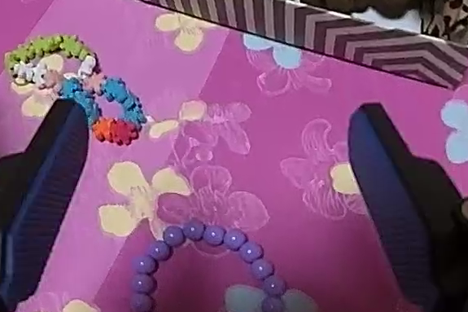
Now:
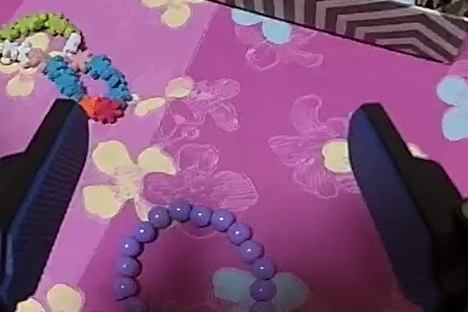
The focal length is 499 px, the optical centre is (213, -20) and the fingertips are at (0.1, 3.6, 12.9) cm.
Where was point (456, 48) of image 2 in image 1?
[460, 74]
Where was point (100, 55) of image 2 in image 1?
[115, 78]
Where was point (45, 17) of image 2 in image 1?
[59, 39]
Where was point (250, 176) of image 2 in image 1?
[261, 197]
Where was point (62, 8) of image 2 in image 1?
[76, 30]
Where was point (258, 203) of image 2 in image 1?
[269, 223]
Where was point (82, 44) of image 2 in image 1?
[97, 66]
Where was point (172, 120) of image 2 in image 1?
[186, 143]
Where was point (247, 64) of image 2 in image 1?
[258, 89]
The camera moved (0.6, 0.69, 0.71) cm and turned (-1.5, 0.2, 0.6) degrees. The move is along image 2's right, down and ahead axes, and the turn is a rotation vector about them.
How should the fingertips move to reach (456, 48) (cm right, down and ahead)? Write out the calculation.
Same point in image 1: (460, 74)
Lens distortion: too large to triangulate
Depth ~ 21.8 cm
Right of the camera ~ 11.7 cm
Down from the camera ~ 3.3 cm
From the fingertips = (right, down, depth) - fingertips = (11.7, 3.3, 21.8) - (0.1, 3.6, 12.9) = (11.6, -0.3, 8.9) cm
Between the fingers? no
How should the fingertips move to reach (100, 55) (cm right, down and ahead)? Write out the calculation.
Same point in image 1: (115, 78)
Lens distortion: small
With the camera's turn undone = (115, 78) rotated by (1.5, -0.2, -0.6) degrees = (115, 66)
Shift in x = 115 - 100 = 15 px
Pixels from centre = 115 - 213 = -98 px
Depth = (focal length * move right - pixels from centre * move ahead) / shift = (499 * 0.6 - (-98) * 0.71) / 15 = (299.4 - (-69.58)) / 15 = 368.98 / 15 = 24.6 cm
Right of the camera ~ -5.7 cm
Down from the camera ~ 3.8 cm
From the fingertips = (right, down, depth) - fingertips = (-5.7, 3.8, 24.6) - (0.1, 3.6, 12.9) = (-5.8, 0.2, 11.7) cm
Between the fingers? no
